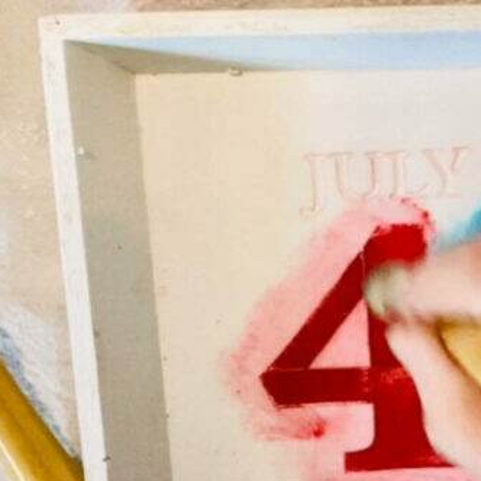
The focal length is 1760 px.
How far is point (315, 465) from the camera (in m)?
0.52
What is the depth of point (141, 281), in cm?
51.1
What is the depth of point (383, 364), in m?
0.51
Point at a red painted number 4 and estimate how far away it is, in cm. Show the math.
Position in the image: (368, 377)
Edge pixels: (364, 244), (368, 473)
Span in pixels = √((368 - 364)² + (473 - 244)²) = 229 px
True span ≈ 6.7 cm
Distance from the camera = focal length · true span / span in pixels = 1760 · 6.7 / 229 = 51.5 cm
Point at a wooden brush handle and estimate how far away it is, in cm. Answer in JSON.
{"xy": [31, 457], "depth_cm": 51.9}
